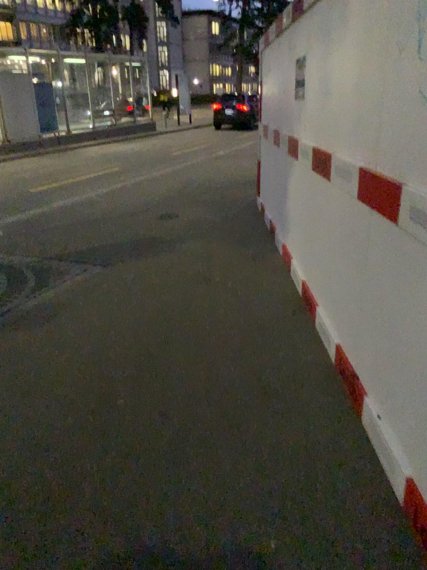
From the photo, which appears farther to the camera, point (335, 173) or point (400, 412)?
point (335, 173)

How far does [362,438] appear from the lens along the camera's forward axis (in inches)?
82.7

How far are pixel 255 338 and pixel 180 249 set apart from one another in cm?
198

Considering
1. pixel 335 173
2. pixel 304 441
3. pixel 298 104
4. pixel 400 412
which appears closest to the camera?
pixel 400 412

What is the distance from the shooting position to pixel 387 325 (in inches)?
74.4

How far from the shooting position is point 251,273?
408 cm

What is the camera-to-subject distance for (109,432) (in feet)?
7.23

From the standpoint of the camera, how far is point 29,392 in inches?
99.9

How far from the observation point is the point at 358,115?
2.17 m

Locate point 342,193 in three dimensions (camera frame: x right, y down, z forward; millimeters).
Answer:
(678, -443, 2461)

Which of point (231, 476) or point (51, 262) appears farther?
point (51, 262)

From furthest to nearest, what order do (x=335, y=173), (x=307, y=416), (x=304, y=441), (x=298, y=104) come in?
(x=298, y=104)
(x=335, y=173)
(x=307, y=416)
(x=304, y=441)

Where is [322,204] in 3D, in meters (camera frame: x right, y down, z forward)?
(0.69, -0.46, 2.94)

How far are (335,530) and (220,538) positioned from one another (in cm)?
41

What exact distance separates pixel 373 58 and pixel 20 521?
89.6 inches

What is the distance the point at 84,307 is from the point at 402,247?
2.49 meters

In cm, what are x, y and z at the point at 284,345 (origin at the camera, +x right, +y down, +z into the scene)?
(45, 41, 292)

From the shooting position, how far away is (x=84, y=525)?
1.72 meters

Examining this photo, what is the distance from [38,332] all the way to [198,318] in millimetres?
1096

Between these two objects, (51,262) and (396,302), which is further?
(51,262)

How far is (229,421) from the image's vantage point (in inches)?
88.3

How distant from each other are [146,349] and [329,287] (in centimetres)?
118

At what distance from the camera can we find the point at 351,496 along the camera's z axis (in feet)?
5.91
